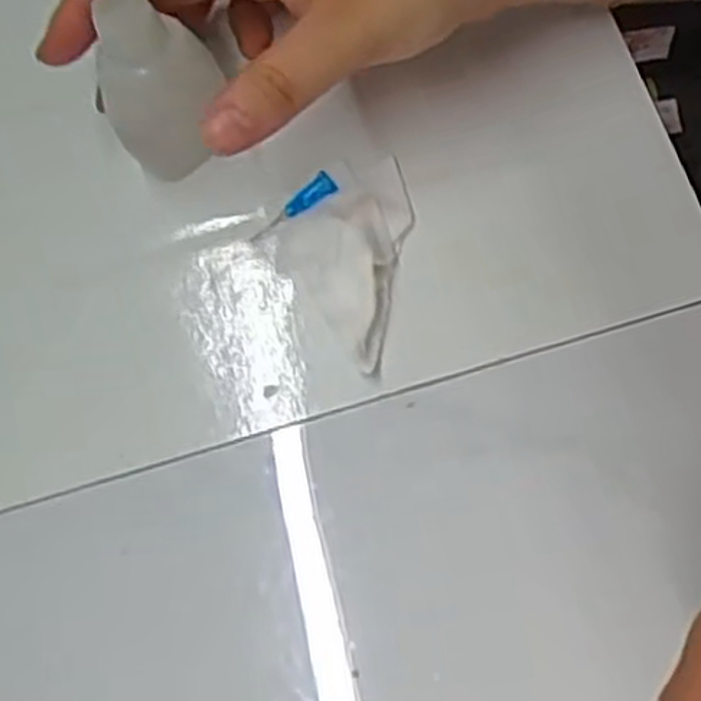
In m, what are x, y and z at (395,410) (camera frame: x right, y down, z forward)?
(0.013, 0.016, 0.282)

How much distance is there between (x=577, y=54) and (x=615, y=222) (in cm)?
6.6

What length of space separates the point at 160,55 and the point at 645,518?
0.182 metres

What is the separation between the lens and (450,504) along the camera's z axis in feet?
0.893

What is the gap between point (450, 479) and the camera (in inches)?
10.80

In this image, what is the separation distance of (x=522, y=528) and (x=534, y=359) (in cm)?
4.6

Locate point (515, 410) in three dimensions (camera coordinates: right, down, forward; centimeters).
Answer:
(4.6, 1.7, 27.8)

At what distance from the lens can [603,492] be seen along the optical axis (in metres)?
0.266

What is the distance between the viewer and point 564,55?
31.9cm

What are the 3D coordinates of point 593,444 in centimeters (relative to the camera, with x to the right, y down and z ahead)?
(6.6, 2.6, 27.0)

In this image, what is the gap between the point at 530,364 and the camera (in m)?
0.281

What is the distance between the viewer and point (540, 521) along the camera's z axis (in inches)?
10.56

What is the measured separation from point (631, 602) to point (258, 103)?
0.164m

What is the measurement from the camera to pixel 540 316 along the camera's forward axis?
0.286 metres

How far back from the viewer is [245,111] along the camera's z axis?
0.878ft

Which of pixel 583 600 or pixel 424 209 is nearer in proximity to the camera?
pixel 583 600

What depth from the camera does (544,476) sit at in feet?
0.886

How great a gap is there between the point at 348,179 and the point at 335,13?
5.8 cm

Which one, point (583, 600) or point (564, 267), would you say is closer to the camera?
point (583, 600)

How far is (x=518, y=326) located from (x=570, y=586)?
0.236 ft

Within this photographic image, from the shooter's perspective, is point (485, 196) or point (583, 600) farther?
point (485, 196)
